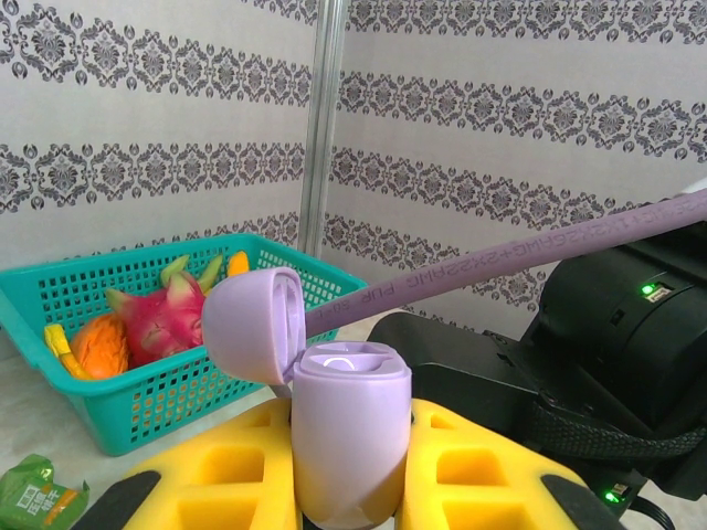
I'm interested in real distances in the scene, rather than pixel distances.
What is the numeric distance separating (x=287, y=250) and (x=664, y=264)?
20.82 inches

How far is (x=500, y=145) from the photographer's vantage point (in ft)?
2.209

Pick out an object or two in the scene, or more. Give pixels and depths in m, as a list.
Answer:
- lilac plastic charging case (348, 403): 0.066 m

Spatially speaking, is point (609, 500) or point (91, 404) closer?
point (609, 500)

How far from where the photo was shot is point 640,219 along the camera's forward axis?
93 mm

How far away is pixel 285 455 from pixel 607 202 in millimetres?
675

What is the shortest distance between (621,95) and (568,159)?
0.101 m

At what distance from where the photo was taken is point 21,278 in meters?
0.460

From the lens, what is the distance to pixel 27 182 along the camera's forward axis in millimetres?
460

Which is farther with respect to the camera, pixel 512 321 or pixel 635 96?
pixel 512 321

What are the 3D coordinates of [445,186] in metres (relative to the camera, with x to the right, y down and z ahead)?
(0.169, -0.140, 0.737)

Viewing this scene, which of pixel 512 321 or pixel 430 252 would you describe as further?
pixel 430 252

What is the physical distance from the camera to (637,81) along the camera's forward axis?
563mm

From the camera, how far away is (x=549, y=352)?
7.43 inches

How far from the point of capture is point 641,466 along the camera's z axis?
147 mm

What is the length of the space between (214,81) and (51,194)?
27.3 cm

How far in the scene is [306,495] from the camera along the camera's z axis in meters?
0.075

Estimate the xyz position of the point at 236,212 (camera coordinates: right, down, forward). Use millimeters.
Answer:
(-184, -95, 734)
